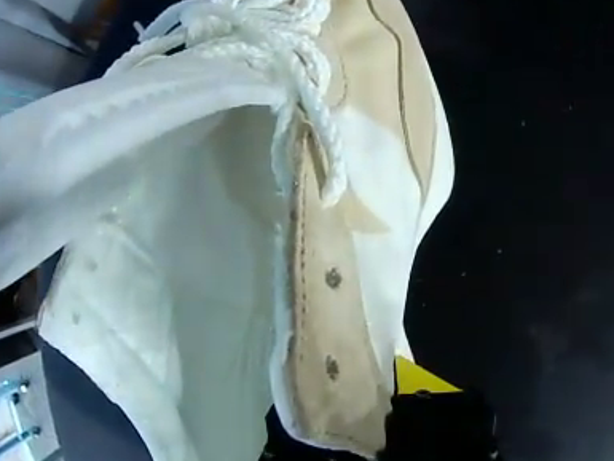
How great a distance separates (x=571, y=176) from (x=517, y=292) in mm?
84

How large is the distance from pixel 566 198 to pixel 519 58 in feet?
0.322

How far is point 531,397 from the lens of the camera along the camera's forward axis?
172 millimetres

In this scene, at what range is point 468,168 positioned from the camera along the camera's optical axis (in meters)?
0.179

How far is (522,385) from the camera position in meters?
0.174

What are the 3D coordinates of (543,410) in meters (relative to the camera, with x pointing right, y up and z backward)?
(0.161, -0.132, -0.170)

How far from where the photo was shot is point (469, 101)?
17.6 cm

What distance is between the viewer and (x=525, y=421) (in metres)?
0.174

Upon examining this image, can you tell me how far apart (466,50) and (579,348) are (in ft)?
0.714

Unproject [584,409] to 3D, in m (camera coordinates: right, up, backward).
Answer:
(0.199, -0.139, -0.160)

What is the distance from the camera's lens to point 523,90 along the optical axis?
165 mm

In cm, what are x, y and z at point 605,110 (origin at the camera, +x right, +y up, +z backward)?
(19.5, 8.5, -14.8)

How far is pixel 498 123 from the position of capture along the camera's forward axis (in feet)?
0.563

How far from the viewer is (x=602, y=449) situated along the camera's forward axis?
0.153 metres

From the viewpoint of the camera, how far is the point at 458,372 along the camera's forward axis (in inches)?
7.32

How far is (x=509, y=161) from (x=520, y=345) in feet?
0.390

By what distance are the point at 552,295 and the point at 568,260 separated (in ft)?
0.083

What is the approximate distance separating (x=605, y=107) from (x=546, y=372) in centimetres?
19.1
